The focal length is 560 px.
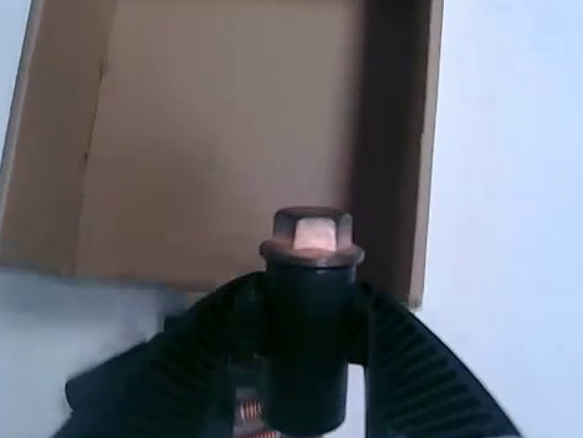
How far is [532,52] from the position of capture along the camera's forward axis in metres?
0.247

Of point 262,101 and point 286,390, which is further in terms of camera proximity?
point 262,101

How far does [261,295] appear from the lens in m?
0.126

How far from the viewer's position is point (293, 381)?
0.123 meters

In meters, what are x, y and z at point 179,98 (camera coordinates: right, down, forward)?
(-0.051, -0.055, 0.260)

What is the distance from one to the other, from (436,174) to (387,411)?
169mm

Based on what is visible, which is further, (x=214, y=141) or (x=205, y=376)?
(x=214, y=141)

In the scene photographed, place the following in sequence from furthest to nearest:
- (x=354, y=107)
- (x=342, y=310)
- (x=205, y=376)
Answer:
(x=354, y=107) > (x=342, y=310) > (x=205, y=376)

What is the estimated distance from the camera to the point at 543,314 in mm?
231

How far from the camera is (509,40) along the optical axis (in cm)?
24.9

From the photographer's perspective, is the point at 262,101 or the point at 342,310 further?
the point at 262,101

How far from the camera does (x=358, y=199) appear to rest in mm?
244

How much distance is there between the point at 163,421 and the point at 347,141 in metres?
0.179

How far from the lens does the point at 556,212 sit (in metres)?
0.236

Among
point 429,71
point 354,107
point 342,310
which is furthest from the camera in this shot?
point 354,107

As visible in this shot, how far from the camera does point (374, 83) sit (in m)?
0.250

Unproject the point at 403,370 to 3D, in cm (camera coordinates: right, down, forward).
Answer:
(2.0, 2.7, 10.1)

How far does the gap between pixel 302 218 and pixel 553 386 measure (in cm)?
16.3

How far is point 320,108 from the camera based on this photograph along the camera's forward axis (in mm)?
252

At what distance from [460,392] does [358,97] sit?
0.582ft

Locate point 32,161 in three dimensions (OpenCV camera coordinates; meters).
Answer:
(-0.100, -0.022, 0.222)

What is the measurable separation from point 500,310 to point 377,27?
0.135 metres
